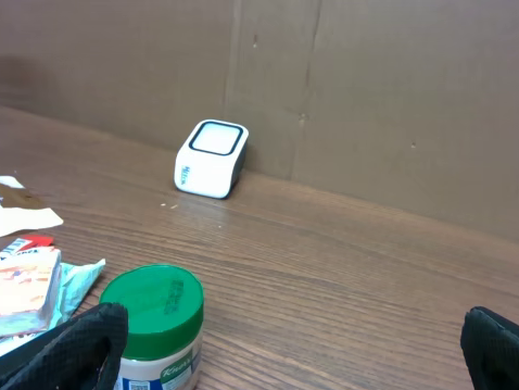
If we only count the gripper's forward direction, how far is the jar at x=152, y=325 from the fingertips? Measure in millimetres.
88 millimetres
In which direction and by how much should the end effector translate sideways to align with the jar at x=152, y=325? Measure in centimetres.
left 8.7 centimetres
